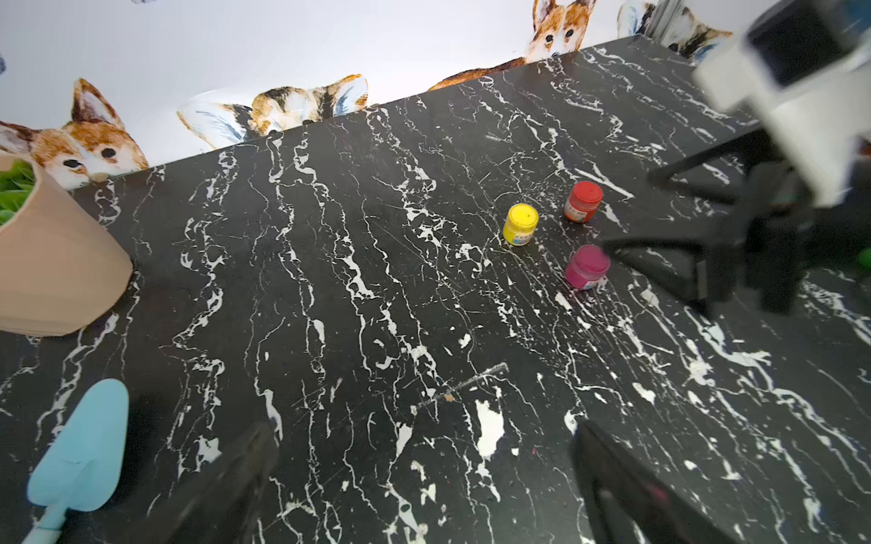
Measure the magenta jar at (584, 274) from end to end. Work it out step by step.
Actual size ≈ 4.5 cm
Edges: (577, 289), (598, 247)
Size in pixels = √((598 - 577)² + (289 - 247)²) = 47 px
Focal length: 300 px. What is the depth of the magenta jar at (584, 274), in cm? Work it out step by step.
Distance = focal length · actual size / size in pixels = 300 · 4.5 / 47 = 28.7 cm
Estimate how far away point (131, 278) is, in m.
0.35
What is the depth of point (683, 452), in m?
0.25
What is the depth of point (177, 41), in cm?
39.2
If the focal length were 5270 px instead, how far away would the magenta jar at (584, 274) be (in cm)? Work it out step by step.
Distance = focal length · actual size / size in pixels = 5270 · 4.5 / 47 = 504.6 cm
